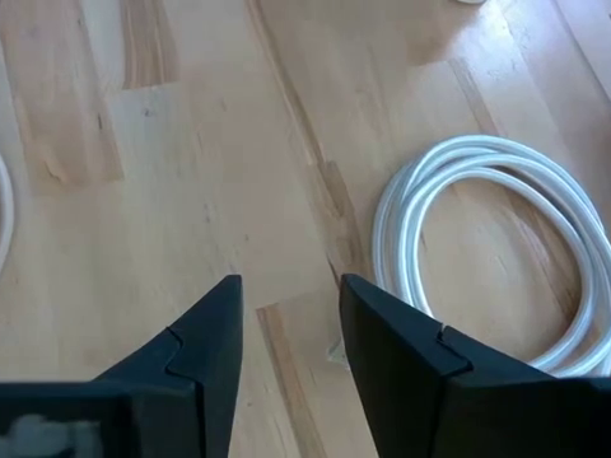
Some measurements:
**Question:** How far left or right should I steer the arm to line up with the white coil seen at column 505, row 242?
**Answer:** About 5.0 in right.

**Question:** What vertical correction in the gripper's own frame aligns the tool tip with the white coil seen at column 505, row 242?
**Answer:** It's 1.3 in down in the gripper's frame.

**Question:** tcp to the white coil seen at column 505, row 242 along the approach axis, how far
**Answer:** 4.8 in.

